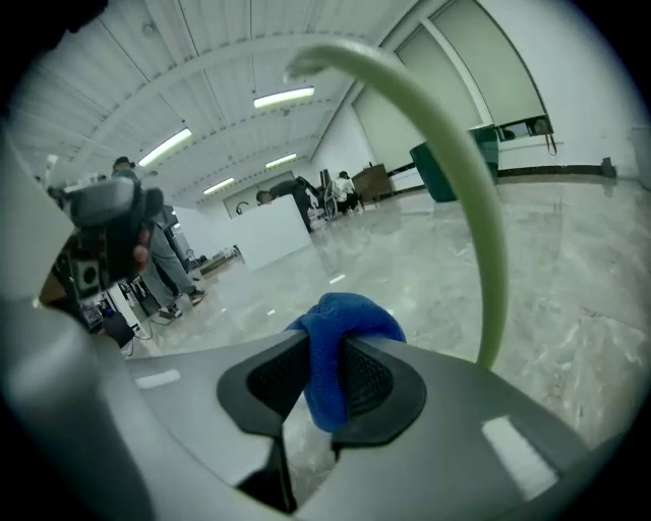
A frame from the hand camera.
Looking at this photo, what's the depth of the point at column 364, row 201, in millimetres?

3625 mm.

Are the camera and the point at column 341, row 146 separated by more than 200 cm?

Yes.

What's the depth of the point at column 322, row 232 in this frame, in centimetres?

204.5 cm.

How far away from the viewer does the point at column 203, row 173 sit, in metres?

3.698 m.

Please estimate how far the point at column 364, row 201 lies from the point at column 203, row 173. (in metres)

4.893 m.

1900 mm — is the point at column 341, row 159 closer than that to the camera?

No.

